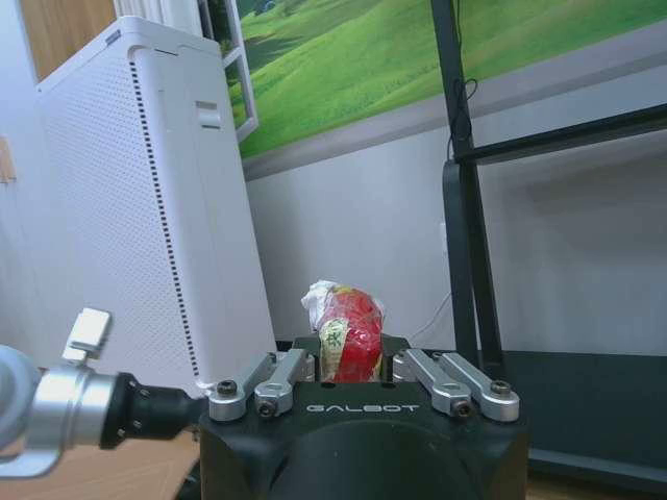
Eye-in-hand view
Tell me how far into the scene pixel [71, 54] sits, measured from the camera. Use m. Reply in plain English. Estimated at 1.406 m.
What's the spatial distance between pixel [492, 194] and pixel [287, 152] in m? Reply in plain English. 0.695 m or so.
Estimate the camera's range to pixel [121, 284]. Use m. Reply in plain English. It's roughly 1.163 m from the lens.
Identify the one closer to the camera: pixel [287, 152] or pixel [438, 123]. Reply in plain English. Pixel [438, 123] is closest.
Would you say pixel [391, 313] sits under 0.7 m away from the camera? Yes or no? No
